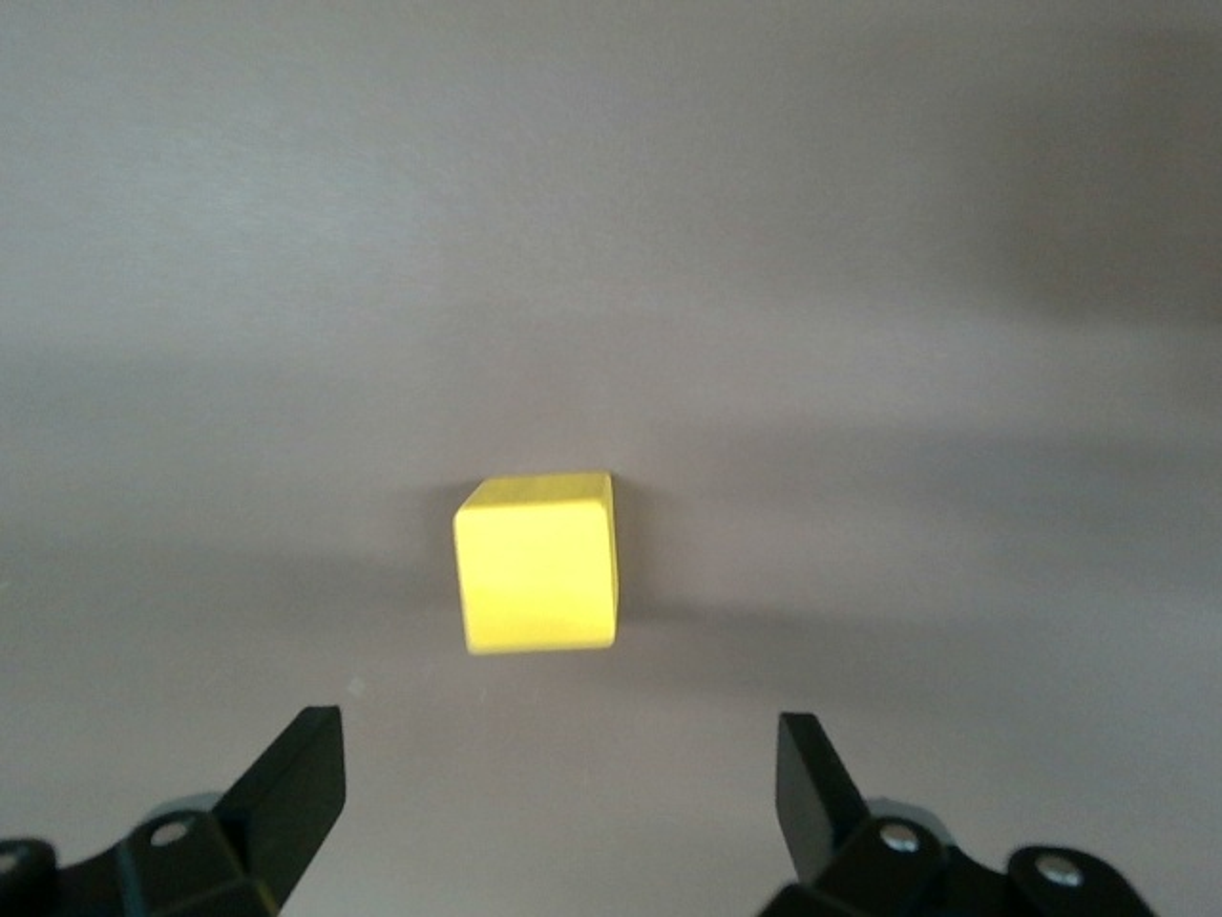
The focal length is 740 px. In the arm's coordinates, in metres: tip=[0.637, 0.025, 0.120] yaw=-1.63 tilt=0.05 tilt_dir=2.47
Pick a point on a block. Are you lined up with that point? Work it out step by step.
Block: pixel (539, 562)
Spot straight below the gripper: (586, 608)
Gap right in the picture: about -0.015 m
Gap up in the picture: about 0.016 m
Picture right, in the arm's axes = (cos(yaw), sin(yaw)) = (cos(-1.63), sin(-1.63)) = (-0.059, -0.998)
Picture up, in the arm's axes = (-sin(yaw), cos(yaw)) = (0.998, -0.059)
Move = gap right * picture right + gap up * picture up = -0.015 * (-0.059, -0.998) + 0.016 * (0.998, -0.059) = (0.017, 0.014) m
New position = tip + move = (0.637, 0.025) + (0.017, 0.014) = (0.654, 0.039) m
Distance to move = sqrt(0.017^2 + 0.014^2) = 0.022 m
Lined up (within 0.02 m)? 0.022 >= 0.02, so no
